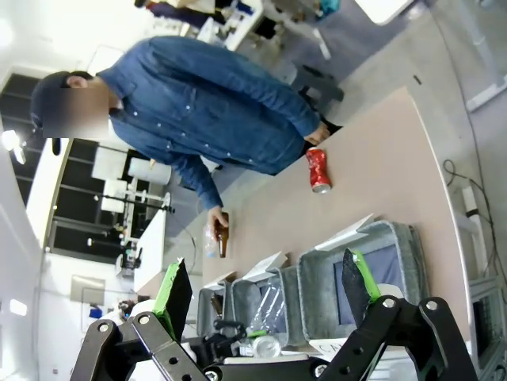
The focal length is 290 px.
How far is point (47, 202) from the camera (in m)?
5.022
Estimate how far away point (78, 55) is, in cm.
402.2
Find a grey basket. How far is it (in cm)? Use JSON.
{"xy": [315, 265], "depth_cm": 71.2}
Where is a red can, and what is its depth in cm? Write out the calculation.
Location: (315, 155)
Edges: (314, 148), (322, 193)
Span in pixels = sqrt((322 - 314)**2 + (193 - 148)**2) = 46 px
Physical span ~ 13.3 cm
Distance = focal length * physical span / span in pixels = 290 * 13.3 / 46 = 83.8 cm
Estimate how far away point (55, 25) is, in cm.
335.5
